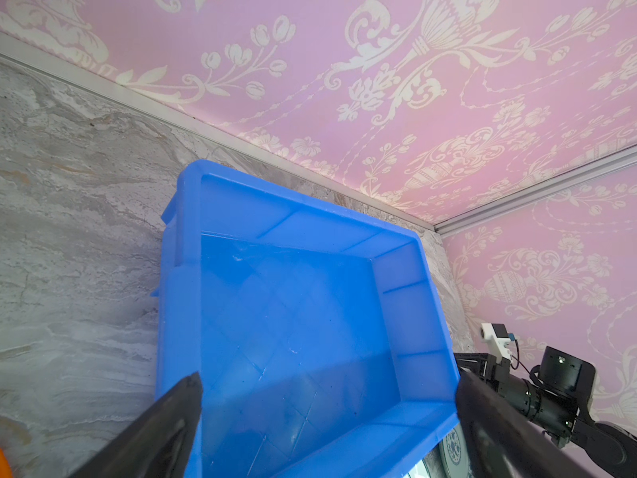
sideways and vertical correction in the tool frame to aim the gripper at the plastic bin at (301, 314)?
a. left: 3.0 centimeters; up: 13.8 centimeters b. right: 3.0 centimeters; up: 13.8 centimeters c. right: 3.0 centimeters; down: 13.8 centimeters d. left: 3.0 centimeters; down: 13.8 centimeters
d
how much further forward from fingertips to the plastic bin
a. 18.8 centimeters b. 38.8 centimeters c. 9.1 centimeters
a
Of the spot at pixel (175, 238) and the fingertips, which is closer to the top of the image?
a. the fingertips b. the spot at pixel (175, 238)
b
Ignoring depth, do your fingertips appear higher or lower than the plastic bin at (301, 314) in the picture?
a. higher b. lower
b
